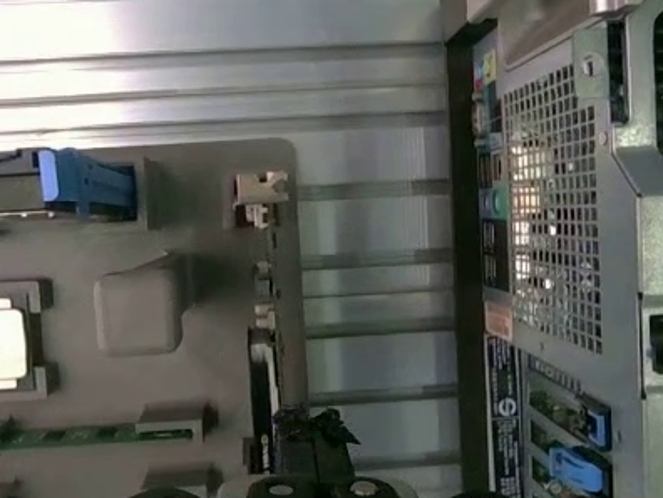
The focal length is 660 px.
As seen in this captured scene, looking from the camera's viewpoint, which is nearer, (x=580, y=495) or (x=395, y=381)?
(x=580, y=495)

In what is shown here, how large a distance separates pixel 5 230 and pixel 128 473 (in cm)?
15.2

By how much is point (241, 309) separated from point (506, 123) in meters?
0.17

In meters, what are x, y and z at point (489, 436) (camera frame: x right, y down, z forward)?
(0.088, 0.105, 0.380)

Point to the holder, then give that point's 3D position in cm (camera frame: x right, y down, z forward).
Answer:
(174,220), at (-8.8, -1.6, 36.6)

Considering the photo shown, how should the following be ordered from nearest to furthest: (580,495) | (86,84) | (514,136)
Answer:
(580,495) < (514,136) < (86,84)

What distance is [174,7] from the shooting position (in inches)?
14.40

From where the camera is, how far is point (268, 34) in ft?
1.22

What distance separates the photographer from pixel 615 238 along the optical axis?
0.24 meters

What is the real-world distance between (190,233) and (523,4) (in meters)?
0.20

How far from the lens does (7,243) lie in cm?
35.3

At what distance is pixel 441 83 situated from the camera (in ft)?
1.26

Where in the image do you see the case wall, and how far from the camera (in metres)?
[566,161], 0.269 metres

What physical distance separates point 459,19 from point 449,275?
0.14 meters

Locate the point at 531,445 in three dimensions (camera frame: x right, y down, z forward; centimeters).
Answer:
(10.9, 10.7, 37.1)

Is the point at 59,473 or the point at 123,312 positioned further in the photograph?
the point at 59,473

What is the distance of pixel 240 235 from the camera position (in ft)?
1.22

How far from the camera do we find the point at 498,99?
33.7cm

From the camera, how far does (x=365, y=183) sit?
1.256 feet
